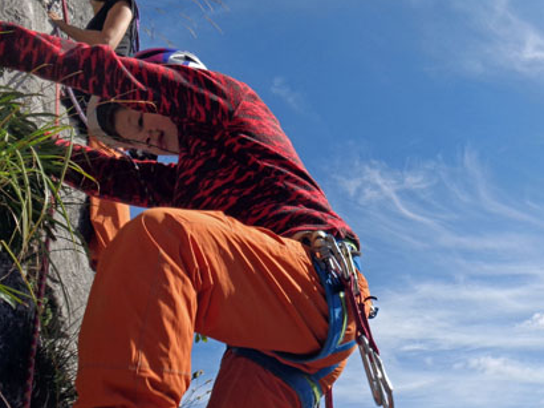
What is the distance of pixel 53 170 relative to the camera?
2774mm

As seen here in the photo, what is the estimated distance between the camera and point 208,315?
195 centimetres

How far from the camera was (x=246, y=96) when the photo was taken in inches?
98.7

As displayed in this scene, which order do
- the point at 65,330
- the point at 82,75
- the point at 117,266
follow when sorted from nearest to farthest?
the point at 117,266, the point at 82,75, the point at 65,330

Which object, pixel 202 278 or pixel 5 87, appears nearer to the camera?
pixel 202 278

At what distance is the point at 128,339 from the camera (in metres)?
1.66

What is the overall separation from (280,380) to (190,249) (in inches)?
31.6

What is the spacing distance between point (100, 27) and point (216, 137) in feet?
5.28

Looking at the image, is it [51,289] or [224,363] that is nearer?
[224,363]

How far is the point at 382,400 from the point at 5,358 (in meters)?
1.32

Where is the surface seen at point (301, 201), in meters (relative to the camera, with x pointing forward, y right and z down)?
(2.36, 0.10, -0.01)

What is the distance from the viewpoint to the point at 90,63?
7.76 ft

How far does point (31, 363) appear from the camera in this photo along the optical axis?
2.55 metres

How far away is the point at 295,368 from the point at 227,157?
778 mm

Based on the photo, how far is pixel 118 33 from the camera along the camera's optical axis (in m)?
3.62

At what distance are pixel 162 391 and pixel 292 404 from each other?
0.88 meters

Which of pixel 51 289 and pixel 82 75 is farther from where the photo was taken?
pixel 51 289

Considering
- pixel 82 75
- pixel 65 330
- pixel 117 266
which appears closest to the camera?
pixel 117 266

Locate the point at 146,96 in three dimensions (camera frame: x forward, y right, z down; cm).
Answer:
(239, -42, -37)

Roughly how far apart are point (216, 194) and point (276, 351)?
1.93ft

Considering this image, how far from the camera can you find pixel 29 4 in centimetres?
392

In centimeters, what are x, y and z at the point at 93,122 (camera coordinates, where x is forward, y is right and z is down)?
(277, -69, -32)

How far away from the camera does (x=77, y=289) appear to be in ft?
11.2
